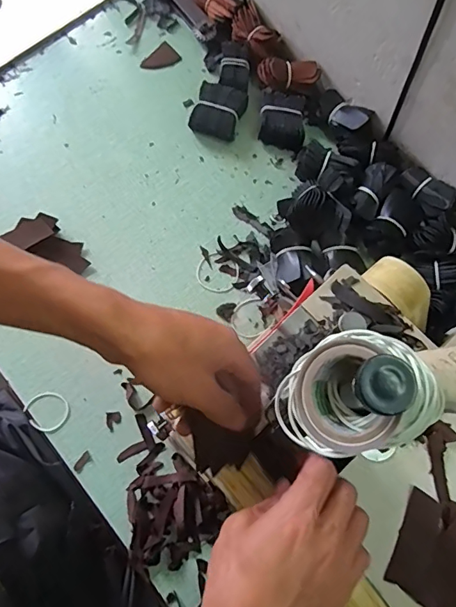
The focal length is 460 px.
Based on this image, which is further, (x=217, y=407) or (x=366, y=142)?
(x=366, y=142)

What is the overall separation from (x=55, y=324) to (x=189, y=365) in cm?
8.8

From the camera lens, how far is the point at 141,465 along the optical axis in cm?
50.6

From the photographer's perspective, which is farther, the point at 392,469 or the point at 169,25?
the point at 169,25

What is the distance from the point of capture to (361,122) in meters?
0.57

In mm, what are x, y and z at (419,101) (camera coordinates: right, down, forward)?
(214, -225, 504)

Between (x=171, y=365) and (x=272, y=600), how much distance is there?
14.9 centimetres

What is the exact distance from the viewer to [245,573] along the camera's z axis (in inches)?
10.63

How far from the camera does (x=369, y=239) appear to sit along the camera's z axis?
54.2 centimetres

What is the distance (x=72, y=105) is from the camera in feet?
2.07

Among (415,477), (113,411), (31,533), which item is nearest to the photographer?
(415,477)

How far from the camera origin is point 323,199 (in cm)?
50.8

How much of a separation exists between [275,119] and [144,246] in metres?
0.23

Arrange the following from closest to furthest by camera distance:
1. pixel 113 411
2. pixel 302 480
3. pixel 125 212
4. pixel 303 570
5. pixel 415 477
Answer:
pixel 303 570 < pixel 302 480 < pixel 415 477 < pixel 113 411 < pixel 125 212

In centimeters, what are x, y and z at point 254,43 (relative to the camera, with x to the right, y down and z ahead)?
(3.6, -34.8, 61.4)

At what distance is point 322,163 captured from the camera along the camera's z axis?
1.822 ft

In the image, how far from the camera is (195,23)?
65.1 centimetres

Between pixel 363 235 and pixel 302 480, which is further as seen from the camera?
pixel 363 235

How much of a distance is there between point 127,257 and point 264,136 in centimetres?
23.6

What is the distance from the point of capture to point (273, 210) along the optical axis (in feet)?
1.92

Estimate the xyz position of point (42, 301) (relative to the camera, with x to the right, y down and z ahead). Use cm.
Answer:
(-11.1, -0.1, 28.1)

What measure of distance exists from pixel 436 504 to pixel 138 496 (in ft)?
0.97

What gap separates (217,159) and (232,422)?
1.276 feet
